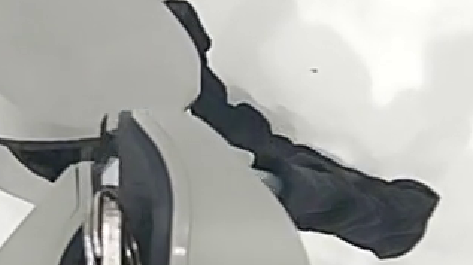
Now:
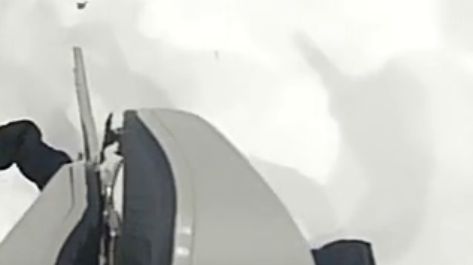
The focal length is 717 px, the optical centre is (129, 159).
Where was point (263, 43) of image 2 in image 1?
out of view
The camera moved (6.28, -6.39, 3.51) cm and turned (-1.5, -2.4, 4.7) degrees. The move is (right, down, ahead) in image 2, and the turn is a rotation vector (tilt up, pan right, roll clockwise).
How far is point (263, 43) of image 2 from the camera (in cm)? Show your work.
Same point in image 1: out of view, so can't triangulate
Estimated depth ≈ 31.0 cm
